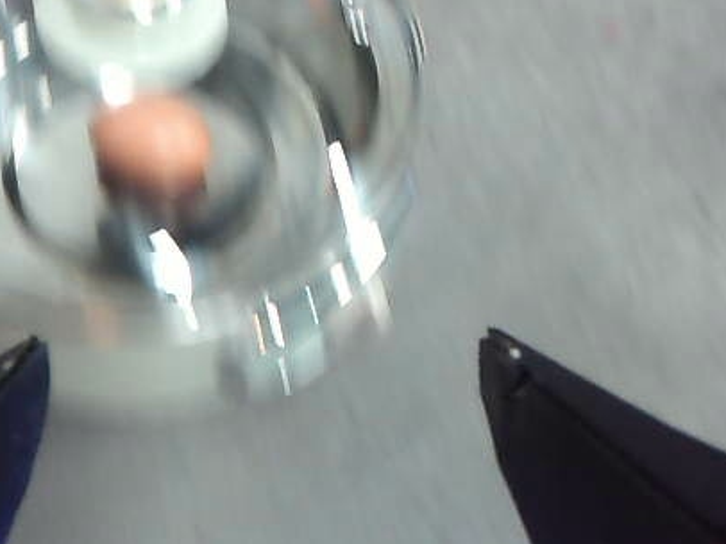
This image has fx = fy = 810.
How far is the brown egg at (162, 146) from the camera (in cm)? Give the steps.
Actual size ≈ 5.7 cm
Edge pixels: (99, 162), (210, 135)
Size in the image = √((210 − 99)² + (162 − 135)²) = 114 px
Distance from the camera = focal length × actual size / size in the image = 810 × 5.7 / 114 = 40.5 cm
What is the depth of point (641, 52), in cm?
53.3
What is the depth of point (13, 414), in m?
0.114
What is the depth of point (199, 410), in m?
0.402
